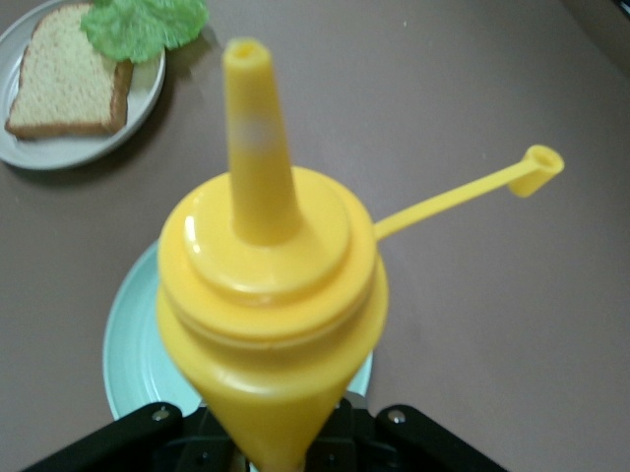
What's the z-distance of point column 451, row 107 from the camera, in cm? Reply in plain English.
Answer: The distance between the lens and point column 451, row 107 is 32.5 cm.
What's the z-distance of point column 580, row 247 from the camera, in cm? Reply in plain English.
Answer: The distance between the lens and point column 580, row 247 is 28.0 cm.
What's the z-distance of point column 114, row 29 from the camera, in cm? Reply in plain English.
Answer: The distance between the lens and point column 114, row 29 is 34.3 cm.
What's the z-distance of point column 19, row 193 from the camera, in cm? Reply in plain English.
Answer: The distance between the lens and point column 19, row 193 is 36.4 cm.
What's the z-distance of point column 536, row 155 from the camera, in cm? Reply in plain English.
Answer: The distance between the lens and point column 536, row 155 is 17.3 cm.
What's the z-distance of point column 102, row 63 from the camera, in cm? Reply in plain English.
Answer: The distance between the lens and point column 102, row 63 is 36.1 cm.
